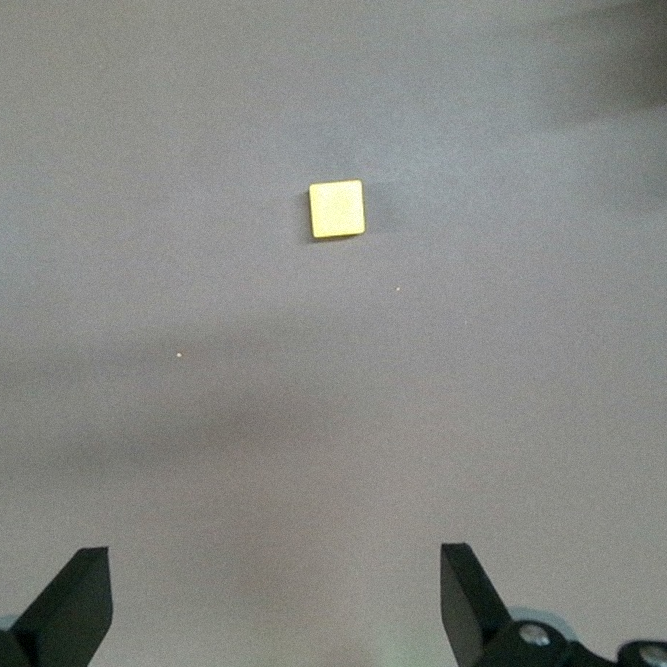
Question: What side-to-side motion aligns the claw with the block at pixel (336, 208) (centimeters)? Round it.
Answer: 4 centimetres to the right

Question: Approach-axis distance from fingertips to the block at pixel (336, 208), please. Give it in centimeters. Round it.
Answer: 39 centimetres

